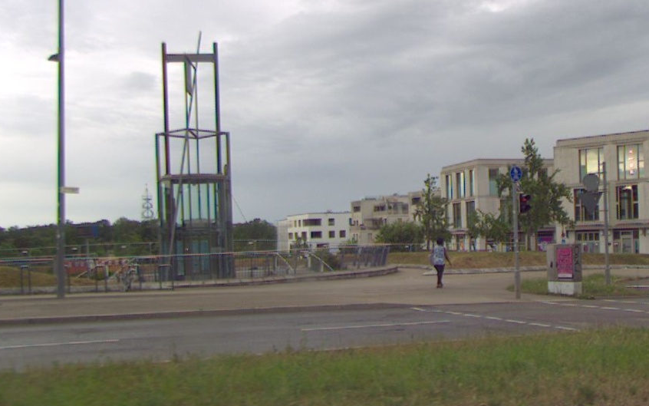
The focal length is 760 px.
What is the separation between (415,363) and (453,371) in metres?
0.78

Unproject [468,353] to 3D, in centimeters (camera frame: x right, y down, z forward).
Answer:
(166, 166, 849)

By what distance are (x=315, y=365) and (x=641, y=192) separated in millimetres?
71981

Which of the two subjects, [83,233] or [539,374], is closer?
[539,374]

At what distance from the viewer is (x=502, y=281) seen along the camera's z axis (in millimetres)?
24952

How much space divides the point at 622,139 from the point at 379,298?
211ft

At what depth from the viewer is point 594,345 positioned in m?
7.99

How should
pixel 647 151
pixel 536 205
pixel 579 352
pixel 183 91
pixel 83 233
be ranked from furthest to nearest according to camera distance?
1. pixel 647 151
2. pixel 536 205
3. pixel 83 233
4. pixel 183 91
5. pixel 579 352

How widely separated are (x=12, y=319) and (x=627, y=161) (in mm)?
70312

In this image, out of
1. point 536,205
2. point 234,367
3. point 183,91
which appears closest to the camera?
point 234,367

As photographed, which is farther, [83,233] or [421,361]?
[83,233]

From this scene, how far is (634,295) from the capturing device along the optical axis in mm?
19118

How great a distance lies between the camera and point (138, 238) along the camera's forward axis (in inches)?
1994

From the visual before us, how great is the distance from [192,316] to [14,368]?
22.9 feet

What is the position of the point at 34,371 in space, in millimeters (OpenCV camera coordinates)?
(-2699, 1536, 7457)

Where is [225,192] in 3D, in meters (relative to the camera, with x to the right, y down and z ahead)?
(-5.03, -0.50, 40.43)

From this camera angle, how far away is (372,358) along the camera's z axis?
305 inches

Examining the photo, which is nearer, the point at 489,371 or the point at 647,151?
the point at 489,371

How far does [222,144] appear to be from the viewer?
133 ft

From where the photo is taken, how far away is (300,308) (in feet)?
51.0

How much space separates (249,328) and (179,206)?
30.4 m

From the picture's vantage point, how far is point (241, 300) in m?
16.2

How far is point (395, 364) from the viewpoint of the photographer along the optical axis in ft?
24.4
